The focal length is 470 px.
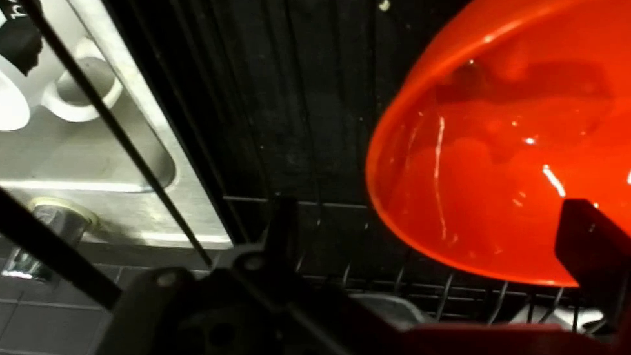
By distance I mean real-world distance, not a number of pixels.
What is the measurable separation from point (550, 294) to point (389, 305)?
0.389 ft

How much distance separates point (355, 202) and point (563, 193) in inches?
4.54

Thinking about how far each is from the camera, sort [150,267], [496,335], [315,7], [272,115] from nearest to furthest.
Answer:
1. [496,335]
2. [315,7]
3. [272,115]
4. [150,267]

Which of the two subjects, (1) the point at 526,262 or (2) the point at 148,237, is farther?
(2) the point at 148,237

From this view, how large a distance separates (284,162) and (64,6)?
229mm

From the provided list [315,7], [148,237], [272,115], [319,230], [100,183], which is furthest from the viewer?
[148,237]

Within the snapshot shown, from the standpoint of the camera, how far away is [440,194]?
0.558 ft

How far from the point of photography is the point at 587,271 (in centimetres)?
13.8

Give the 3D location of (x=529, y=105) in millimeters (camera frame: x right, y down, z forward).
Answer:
(78, -26, 168)

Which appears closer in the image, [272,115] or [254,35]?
[254,35]

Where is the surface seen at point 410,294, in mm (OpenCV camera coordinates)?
(64, 78, 317)

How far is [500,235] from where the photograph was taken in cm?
17.8

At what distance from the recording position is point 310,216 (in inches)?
11.21

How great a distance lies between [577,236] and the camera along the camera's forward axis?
0.144 metres

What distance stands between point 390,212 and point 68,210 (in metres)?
0.327

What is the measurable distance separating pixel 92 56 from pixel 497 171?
34.6 cm

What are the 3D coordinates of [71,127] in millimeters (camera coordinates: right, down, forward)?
(-202, -42, 405)

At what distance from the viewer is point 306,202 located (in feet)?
0.894

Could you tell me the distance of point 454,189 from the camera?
0.566 feet

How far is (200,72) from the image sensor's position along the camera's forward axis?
0.681ft

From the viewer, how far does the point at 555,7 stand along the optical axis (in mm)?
90

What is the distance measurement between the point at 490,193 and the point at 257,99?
0.110 meters

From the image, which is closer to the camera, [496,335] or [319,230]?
[496,335]
